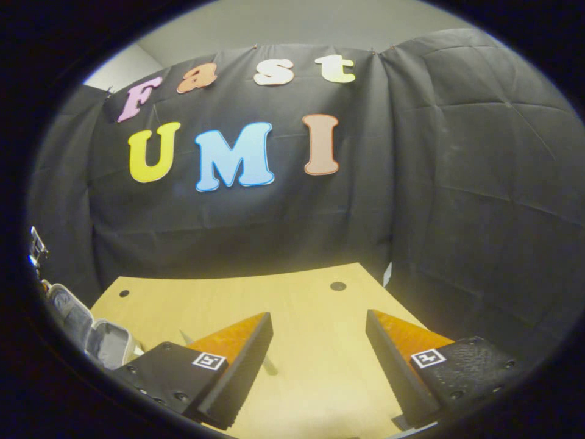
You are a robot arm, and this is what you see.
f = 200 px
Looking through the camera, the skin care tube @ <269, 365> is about 30 centimetres away.
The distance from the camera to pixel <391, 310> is 43 centimetres.
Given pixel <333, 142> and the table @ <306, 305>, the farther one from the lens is pixel <333, 142>.
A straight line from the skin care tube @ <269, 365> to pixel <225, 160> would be 83 centimetres long.
